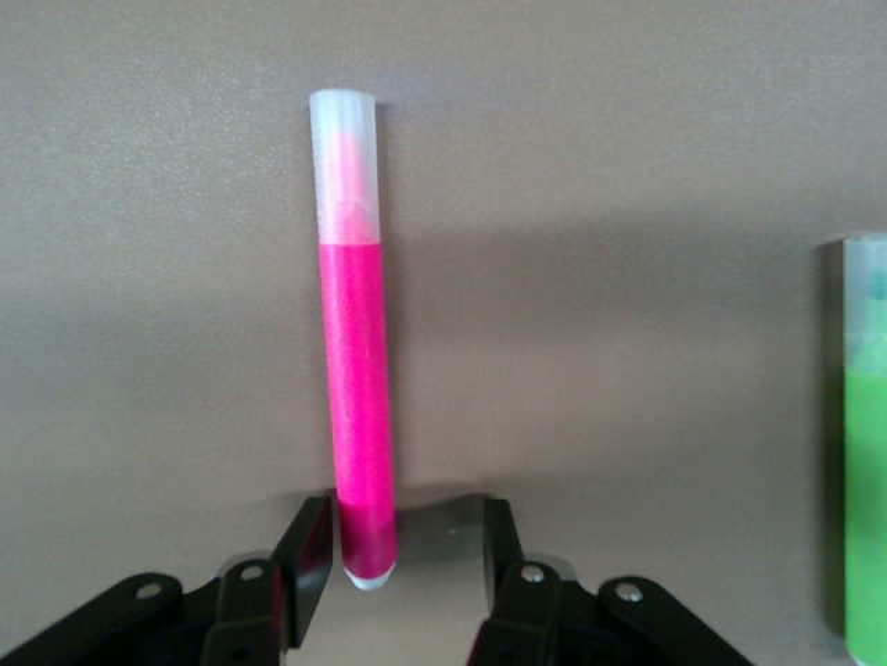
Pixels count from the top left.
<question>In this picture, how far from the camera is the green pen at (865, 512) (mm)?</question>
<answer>148 mm</answer>
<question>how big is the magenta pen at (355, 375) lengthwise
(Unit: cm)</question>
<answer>13.1 cm</answer>
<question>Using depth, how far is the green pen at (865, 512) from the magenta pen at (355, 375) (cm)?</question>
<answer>14.6 cm</answer>
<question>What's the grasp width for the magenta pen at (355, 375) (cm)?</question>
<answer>1.6 cm</answer>
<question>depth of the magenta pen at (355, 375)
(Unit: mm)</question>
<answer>137 mm</answer>
